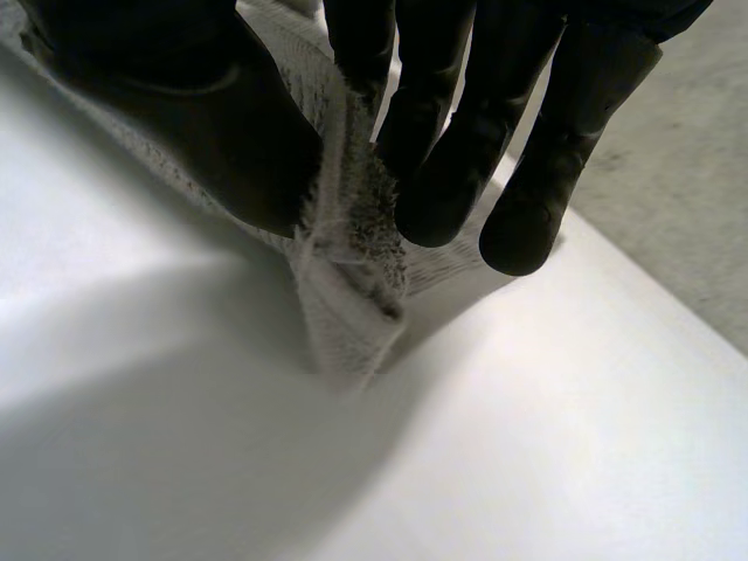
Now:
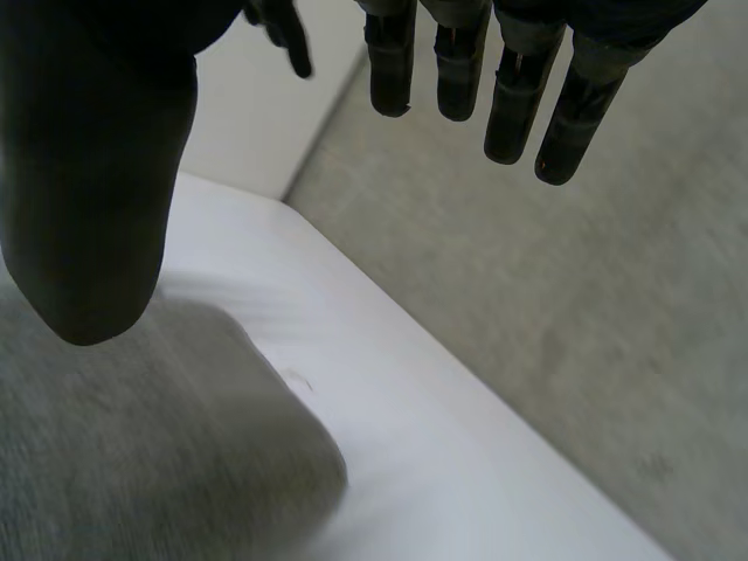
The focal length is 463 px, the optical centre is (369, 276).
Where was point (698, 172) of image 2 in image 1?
out of view
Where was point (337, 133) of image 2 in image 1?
out of view
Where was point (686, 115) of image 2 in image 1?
out of view
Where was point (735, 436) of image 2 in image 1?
[689, 114]
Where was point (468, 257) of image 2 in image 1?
out of view
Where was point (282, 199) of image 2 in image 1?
out of view
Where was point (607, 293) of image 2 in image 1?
out of view
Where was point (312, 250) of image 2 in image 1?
out of view
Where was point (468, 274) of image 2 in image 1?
out of view
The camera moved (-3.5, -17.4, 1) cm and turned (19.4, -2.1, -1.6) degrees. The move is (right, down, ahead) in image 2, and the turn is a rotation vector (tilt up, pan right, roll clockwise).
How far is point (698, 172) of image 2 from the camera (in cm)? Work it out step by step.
Same point in image 1: out of view, so can't triangulate
Depth by eye ≈ 55.4 cm
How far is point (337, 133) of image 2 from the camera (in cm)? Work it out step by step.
Same point in image 1: out of view, so can't triangulate
Depth by eye ≈ 90.8 cm
